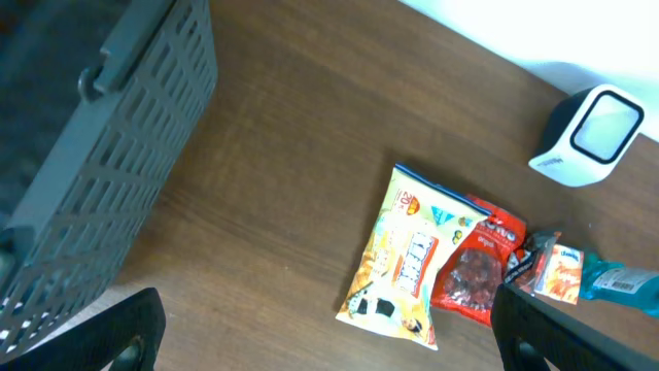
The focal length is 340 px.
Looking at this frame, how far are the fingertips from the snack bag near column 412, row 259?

The fingertips are 35.7 centimetres from the snack bag near column 412, row 259.

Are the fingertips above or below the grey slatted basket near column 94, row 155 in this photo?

The fingertips appear below the grey slatted basket near column 94, row 155 in the photo.

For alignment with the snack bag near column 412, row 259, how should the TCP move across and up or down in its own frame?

Aligning the claw with the snack bag near column 412, row 259 in the end effector's frame takes 10.5 centimetres to the right and 20.2 centimetres down.

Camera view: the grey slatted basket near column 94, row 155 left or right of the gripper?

Looks like left.

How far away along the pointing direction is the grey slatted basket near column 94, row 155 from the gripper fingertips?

Around 13.3 centimetres to go.

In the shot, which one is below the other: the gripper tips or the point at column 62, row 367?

In the shot, the point at column 62, row 367 is below the gripper tips.

